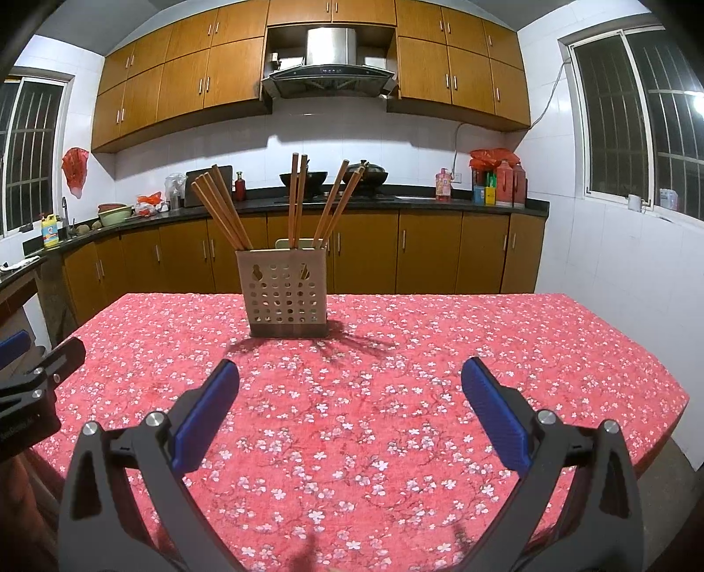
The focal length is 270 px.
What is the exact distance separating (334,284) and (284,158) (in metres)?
1.071

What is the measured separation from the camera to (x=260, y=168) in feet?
6.142

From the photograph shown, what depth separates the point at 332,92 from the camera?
5.351ft

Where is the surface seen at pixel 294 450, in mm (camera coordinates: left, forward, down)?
(55, 223, 158)

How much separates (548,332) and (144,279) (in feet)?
7.016

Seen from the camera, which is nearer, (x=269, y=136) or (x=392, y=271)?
(x=392, y=271)

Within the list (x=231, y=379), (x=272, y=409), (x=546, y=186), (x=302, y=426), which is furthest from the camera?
(x=546, y=186)

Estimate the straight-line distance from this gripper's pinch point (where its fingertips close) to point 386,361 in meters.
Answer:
0.251

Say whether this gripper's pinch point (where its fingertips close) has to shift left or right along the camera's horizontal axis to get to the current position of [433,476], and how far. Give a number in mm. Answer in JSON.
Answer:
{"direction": "right", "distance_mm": 74}

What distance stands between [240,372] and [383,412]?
195 millimetres

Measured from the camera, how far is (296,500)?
171 millimetres

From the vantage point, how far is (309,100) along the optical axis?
172.0 centimetres

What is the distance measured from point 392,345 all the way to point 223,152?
2102 millimetres

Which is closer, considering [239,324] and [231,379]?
[231,379]

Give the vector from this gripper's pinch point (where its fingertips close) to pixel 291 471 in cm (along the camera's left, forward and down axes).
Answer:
(5.5, 7.1, 13.1)

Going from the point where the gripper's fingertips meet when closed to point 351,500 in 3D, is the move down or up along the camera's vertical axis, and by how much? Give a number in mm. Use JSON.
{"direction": "down", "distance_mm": 142}

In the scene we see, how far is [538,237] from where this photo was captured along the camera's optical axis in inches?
65.36

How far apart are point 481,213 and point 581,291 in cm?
89.0

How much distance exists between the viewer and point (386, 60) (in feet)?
5.188

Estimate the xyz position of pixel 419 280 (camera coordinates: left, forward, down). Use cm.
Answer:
(-43.7, 169.9, -4.2)

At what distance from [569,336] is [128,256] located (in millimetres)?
2279

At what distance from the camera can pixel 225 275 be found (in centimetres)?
155.9

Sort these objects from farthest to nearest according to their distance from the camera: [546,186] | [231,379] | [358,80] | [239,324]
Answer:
[546,186]
[358,80]
[239,324]
[231,379]

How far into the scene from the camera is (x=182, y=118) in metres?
1.396

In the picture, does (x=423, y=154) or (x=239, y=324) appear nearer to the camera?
(x=239, y=324)

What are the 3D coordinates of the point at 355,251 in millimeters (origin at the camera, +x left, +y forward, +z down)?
(-26, 1591, -208)

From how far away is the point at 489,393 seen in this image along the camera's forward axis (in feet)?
0.273
